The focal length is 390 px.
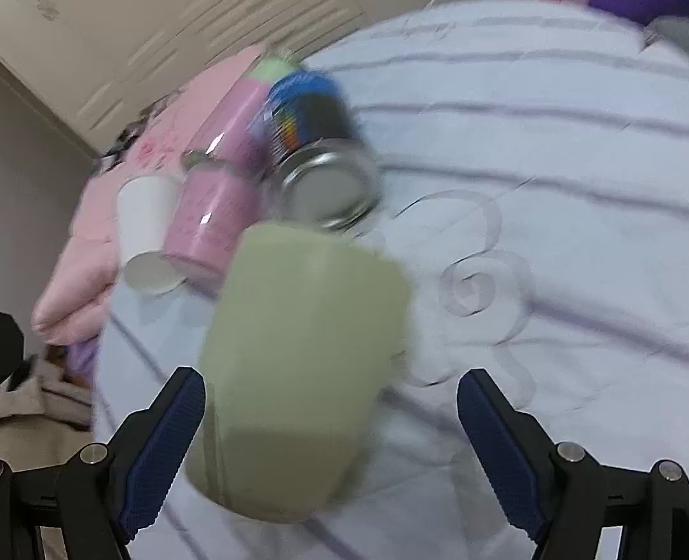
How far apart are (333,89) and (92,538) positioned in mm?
268

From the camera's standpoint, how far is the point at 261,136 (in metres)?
0.284

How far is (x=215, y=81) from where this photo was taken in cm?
115.1

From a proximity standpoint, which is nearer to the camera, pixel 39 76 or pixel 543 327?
pixel 543 327

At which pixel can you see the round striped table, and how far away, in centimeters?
(623, 231), 14.3 centimeters

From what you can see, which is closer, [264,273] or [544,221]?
[264,273]

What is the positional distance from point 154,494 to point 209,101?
119.8 centimetres

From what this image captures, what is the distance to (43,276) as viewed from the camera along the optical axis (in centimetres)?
225.1

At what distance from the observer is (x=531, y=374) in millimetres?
137

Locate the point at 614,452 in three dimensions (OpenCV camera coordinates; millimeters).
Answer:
(96, 61, 105)

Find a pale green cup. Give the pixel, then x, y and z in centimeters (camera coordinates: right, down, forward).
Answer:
(302, 371), at (-1.3, 2.9, 12.3)

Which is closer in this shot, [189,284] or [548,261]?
[548,261]

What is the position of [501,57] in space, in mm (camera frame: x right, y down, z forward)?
(120, -166, 245)

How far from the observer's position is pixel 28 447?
52.8cm

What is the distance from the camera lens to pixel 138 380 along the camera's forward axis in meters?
0.258

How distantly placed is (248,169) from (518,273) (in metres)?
0.205

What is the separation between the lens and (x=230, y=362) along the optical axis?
0.125 m

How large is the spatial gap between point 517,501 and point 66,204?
138.84 inches

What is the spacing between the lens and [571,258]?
0.495ft
